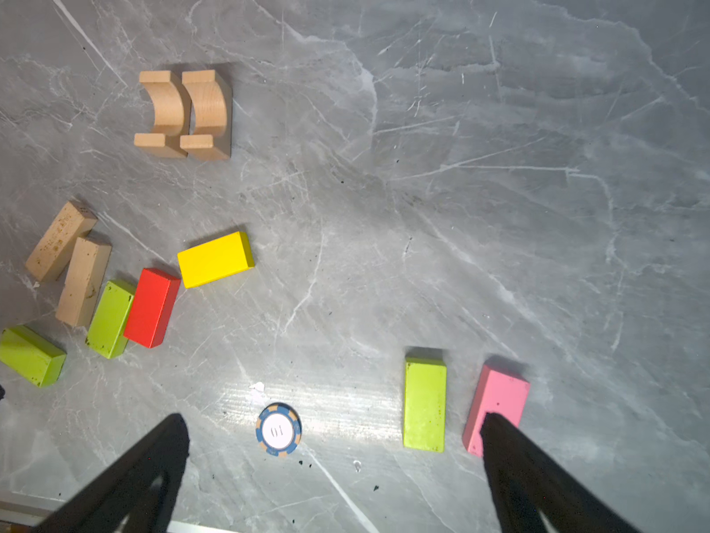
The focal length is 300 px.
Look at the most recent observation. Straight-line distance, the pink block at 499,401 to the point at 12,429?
46 cm
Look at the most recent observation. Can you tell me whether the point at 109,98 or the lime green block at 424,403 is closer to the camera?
the lime green block at 424,403
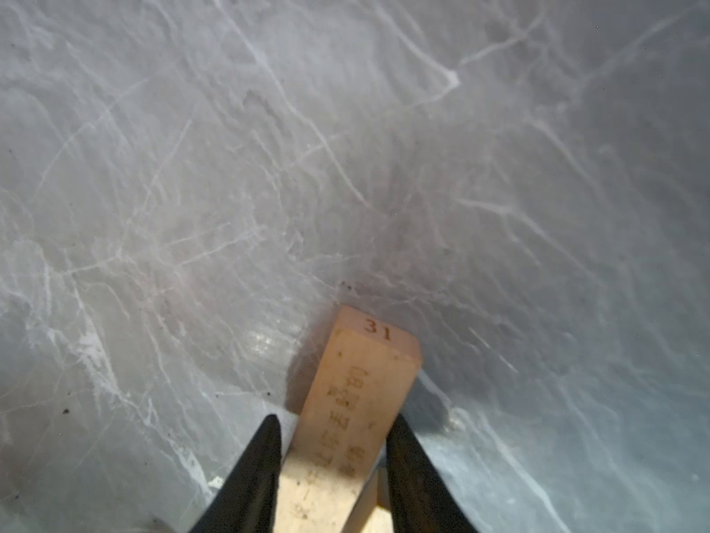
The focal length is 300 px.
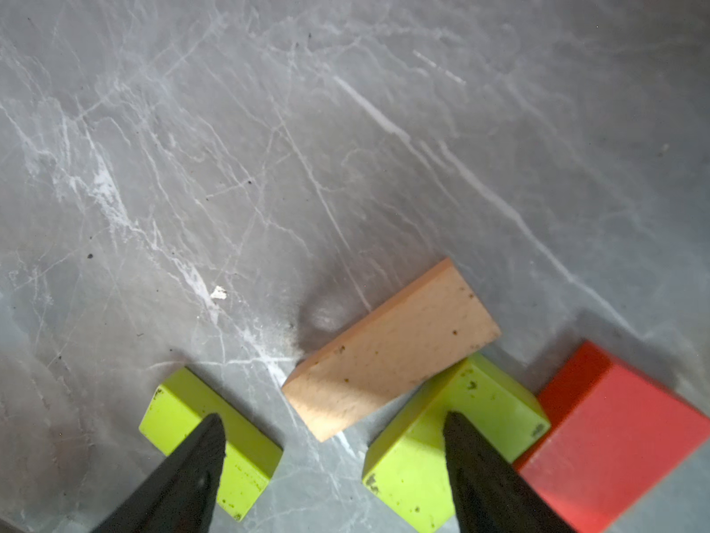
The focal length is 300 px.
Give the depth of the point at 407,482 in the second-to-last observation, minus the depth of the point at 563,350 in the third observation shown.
-3 cm
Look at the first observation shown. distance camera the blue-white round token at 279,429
25 cm
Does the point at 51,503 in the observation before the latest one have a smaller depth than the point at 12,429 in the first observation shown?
yes
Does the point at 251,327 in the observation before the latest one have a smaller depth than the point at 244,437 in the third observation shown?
yes
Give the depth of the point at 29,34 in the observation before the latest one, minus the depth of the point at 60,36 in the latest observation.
-3 cm
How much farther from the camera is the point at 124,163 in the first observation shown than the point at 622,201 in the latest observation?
17 cm
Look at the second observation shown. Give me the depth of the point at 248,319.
10 cm
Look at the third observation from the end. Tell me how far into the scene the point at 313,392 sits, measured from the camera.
25 cm
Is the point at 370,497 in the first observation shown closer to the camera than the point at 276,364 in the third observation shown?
no
